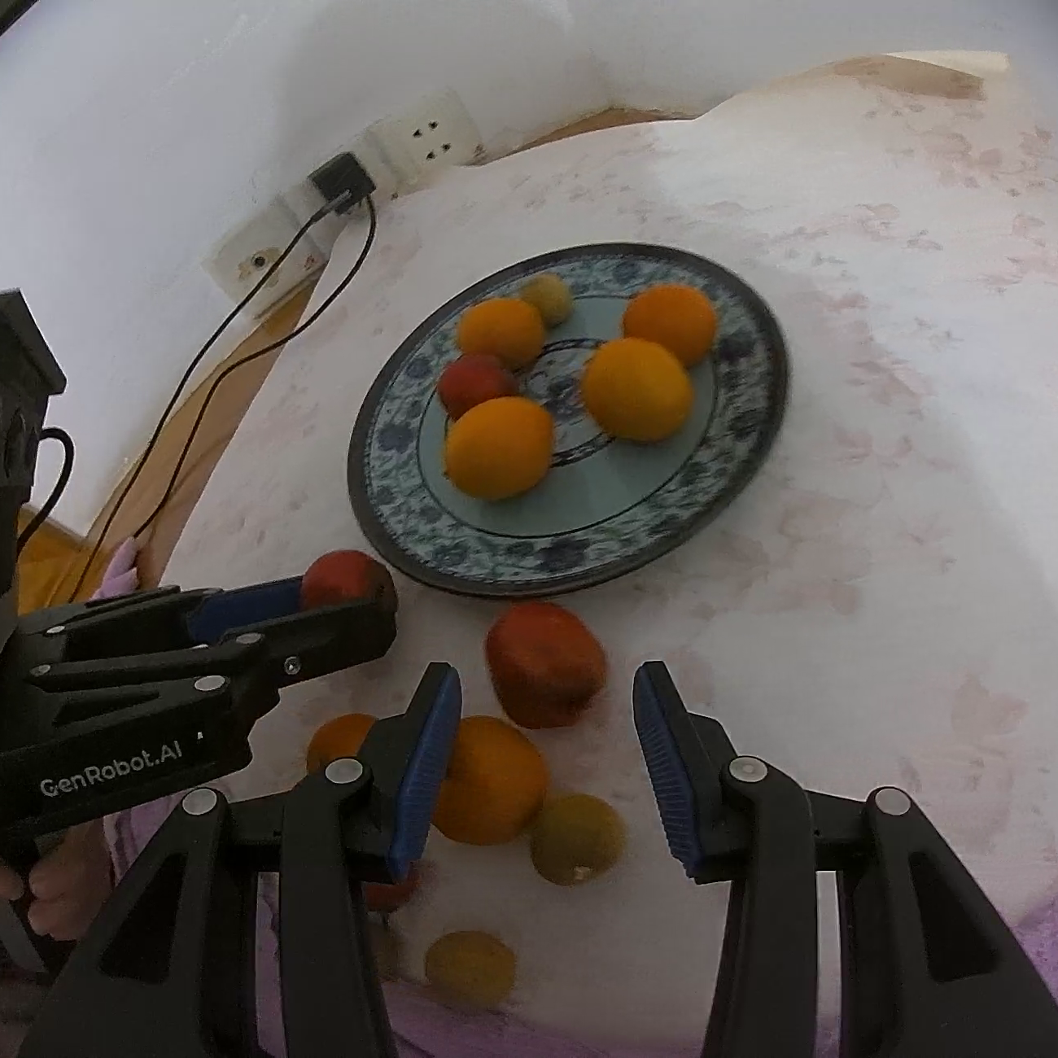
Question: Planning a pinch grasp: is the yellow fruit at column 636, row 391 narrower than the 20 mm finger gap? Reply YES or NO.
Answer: NO

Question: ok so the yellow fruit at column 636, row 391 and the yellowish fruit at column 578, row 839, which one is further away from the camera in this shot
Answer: the yellow fruit

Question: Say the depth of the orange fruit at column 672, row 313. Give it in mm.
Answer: around 156 mm

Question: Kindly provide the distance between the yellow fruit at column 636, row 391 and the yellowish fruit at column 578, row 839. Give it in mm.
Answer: around 126 mm

